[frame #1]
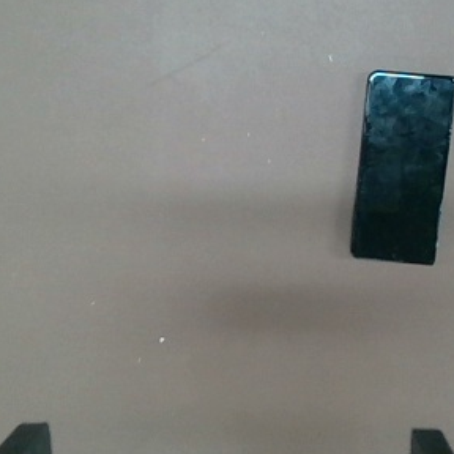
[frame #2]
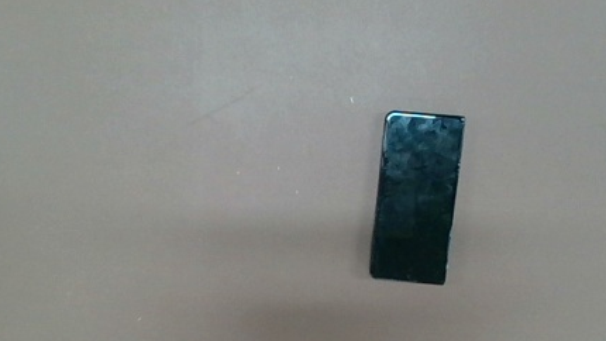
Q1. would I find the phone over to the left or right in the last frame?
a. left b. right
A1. b

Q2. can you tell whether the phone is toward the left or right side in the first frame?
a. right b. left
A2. a

